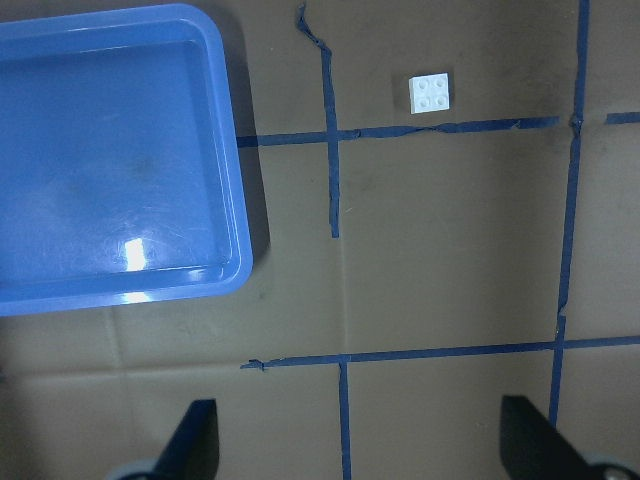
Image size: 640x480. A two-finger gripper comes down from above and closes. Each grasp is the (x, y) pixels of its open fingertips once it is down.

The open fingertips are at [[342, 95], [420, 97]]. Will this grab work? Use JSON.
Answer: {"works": false, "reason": "finger_hits_object"}

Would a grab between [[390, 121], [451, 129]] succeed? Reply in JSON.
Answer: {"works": false, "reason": "slips"}

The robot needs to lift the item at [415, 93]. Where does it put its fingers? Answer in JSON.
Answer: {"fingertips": [[398, 97], [455, 90]]}

